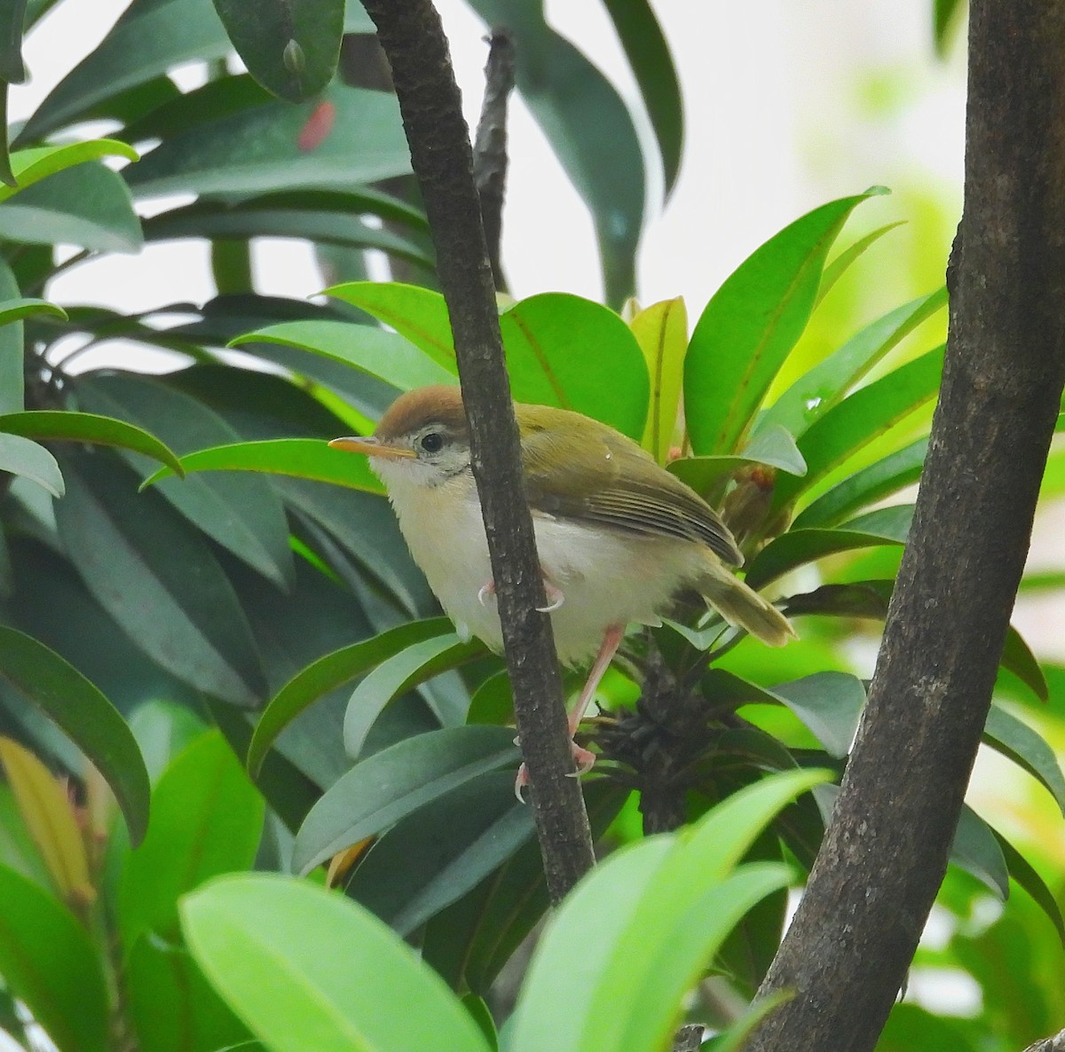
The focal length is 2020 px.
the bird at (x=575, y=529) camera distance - 15.2 inches
